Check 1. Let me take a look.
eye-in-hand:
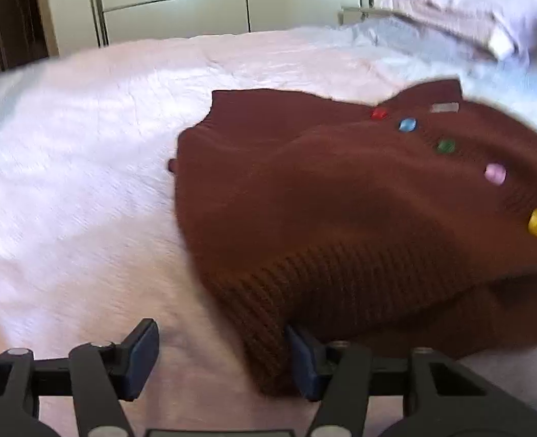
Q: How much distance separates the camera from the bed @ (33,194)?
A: 338 mm
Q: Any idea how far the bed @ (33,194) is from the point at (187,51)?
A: 838 mm
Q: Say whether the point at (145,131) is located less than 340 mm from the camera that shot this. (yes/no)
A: No
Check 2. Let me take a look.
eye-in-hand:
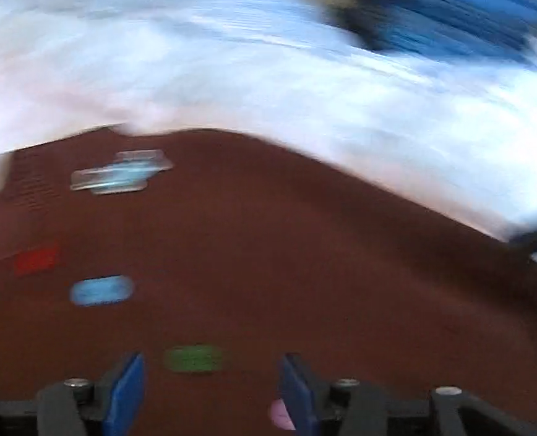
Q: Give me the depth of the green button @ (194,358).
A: 234 mm
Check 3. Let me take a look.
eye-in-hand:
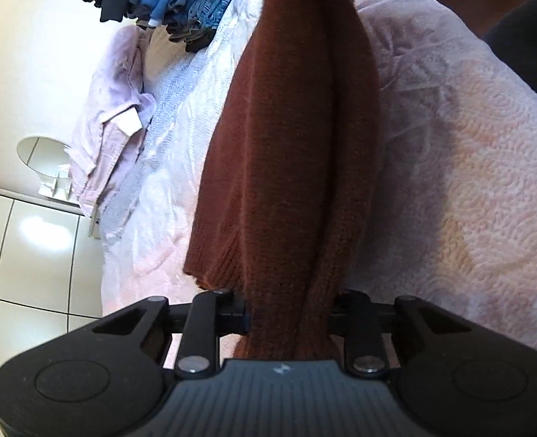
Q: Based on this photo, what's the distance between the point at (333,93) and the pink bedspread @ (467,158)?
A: 73 mm
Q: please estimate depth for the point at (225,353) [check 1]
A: 172 mm
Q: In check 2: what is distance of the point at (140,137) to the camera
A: 407 mm
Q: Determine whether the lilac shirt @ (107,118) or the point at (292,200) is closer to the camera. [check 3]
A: The point at (292,200)
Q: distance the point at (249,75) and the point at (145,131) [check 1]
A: 346 mm
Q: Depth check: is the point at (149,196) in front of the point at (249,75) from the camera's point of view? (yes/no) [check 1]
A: Yes
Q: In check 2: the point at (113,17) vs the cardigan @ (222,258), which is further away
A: The point at (113,17)
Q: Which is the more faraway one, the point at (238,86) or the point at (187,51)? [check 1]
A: The point at (187,51)
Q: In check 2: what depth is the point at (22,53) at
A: 647 mm
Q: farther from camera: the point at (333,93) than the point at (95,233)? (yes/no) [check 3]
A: No
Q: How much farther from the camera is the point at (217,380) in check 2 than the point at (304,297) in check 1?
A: 72 mm
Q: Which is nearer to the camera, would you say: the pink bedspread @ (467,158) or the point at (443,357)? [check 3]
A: The point at (443,357)
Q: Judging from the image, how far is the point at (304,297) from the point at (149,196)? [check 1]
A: 203 mm
